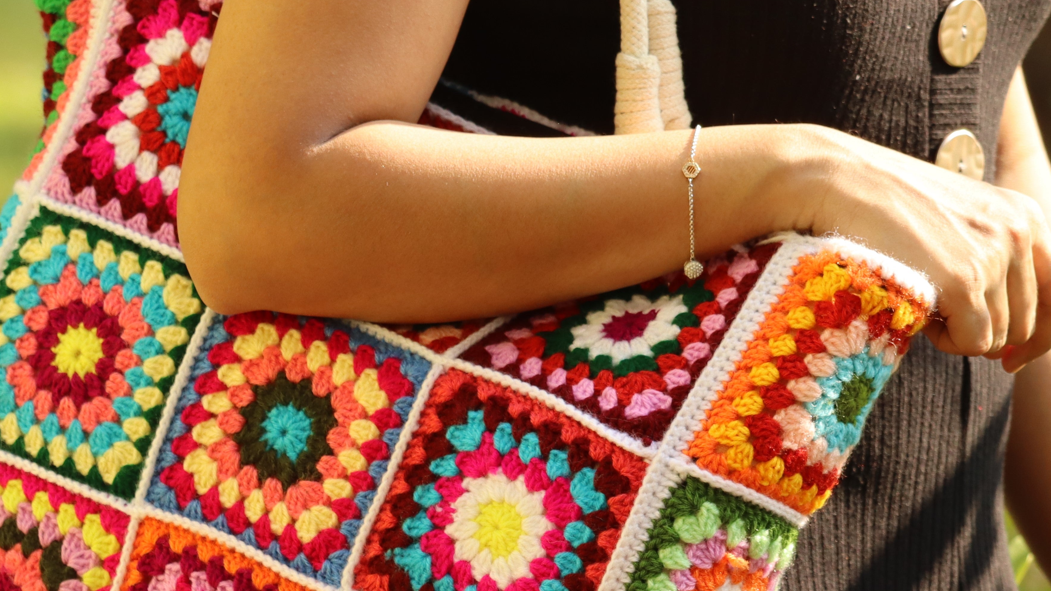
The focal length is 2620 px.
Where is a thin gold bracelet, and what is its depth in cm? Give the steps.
Pixel: (691, 206)
Edge pixels: (691, 279), (693, 129)
Apparent size = sqrt((693 - 691)^2 + (279 - 129)^2) = 150 px
Real size: about 6.1 cm
Depth = focal length * real size / apparent size = 2620 * 6.1 / 150 = 106.5 cm
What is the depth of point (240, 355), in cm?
113.0
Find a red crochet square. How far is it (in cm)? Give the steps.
Pixel: (625, 345)
Edge pixels: (465, 360), (773, 251)
Apparent size = sqrt((773 - 465)^2 + (360 - 251)^2) = 327 px
Real size: about 13.3 cm
Depth = focal length * real size / apparent size = 2620 * 13.3 / 327 = 106.6 cm
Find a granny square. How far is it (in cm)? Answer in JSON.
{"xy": [499, 527], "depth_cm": 107.1}
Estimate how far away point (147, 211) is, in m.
1.159
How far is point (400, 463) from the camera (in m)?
1.096
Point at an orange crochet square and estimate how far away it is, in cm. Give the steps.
Pixel: (807, 381)
Edge pixels: (744, 483), (876, 269)
Apparent size = sqrt((876 - 744)^2 + (483 - 269)^2) = 251 px
Real size: about 10.1 cm
Depth = focal length * real size / apparent size = 2620 * 10.1 / 251 = 105.4 cm
